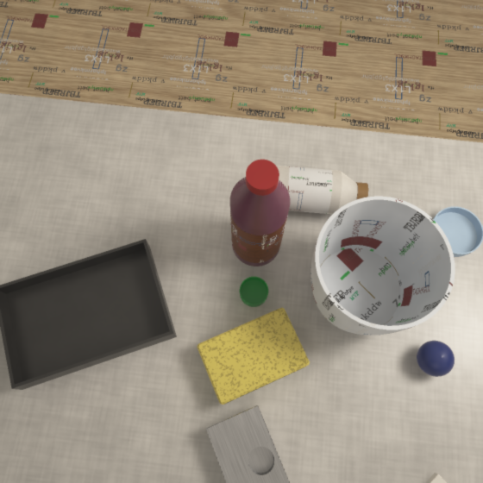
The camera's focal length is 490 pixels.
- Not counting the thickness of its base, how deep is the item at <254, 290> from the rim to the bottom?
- 11 mm.
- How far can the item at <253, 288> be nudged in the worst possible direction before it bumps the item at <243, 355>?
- 16 mm.
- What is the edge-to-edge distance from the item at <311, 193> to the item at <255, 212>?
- 12 mm.
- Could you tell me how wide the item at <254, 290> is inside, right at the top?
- 33 mm.
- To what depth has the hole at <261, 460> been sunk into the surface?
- 19 mm.
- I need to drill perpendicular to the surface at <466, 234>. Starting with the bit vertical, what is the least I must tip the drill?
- 0°.
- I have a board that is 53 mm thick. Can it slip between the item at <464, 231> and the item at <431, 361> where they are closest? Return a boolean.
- True
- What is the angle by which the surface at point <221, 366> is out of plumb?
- 90°.
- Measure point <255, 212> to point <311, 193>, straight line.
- 141 mm.
